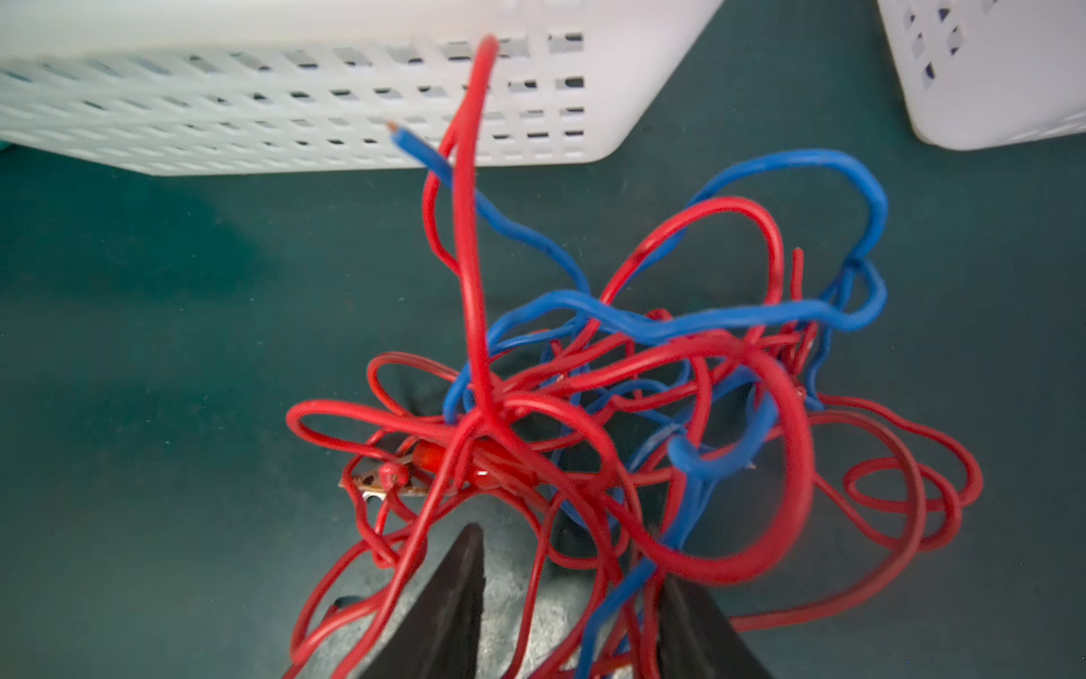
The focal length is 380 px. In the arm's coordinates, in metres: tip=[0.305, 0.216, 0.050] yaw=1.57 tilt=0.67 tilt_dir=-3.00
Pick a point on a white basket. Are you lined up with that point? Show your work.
White basket: at (164, 86)
Going straight down, the gripper lands at: (565, 519)
Error right in the image ≈ -0.092 m
Error up in the image ≈ 0.103 m
Image right, in the arm's axes = (cos(yaw), sin(yaw)) = (cos(1.57), sin(1.57)) = (0.001, 1.000)
Image up, in the arm's axes = (-sin(yaw), cos(yaw)) = (-1.000, 0.001)
Move = error right × image right + error up × image up = -0.092 × (0.001, 1.000) + 0.103 × (-1.000, 0.001) = (-0.103, -0.092) m
Target = tip + move = (0.305, 0.216) + (-0.103, -0.092) = (0.202, 0.124) m
Distance to move = √((-0.103)² + (-0.092)²) = 0.138 m
Lined up (within 0.02 m)? 0.138 ≥ 0.02, so no
